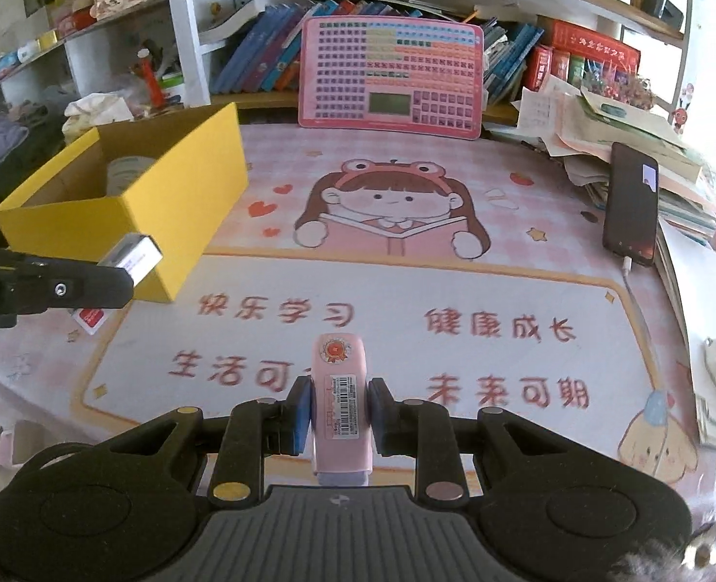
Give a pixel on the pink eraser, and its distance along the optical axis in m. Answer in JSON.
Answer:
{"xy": [341, 404], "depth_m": 0.122}

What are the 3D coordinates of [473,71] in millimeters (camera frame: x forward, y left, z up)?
(511, -200, 370)

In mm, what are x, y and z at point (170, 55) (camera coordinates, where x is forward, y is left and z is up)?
(619, 418, 546)

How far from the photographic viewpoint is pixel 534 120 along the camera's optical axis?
452 millimetres

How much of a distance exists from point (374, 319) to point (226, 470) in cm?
23.5

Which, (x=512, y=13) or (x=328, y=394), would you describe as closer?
(x=328, y=394)

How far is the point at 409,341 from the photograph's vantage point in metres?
0.277

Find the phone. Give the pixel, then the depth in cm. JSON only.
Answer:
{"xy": [631, 205], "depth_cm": 34.1}

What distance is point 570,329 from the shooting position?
28.3cm

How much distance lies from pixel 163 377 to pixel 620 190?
0.523 meters

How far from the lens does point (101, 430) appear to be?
21.1 centimetres

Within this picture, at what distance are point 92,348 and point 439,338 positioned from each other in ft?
1.002

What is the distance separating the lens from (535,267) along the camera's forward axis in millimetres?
338

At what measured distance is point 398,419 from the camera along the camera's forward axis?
0.094m

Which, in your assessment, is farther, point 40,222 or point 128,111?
point 128,111

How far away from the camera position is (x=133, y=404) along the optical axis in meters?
0.230

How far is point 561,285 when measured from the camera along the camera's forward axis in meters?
0.320

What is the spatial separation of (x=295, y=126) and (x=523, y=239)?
43.6 centimetres

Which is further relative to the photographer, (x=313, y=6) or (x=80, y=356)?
(x=313, y=6)
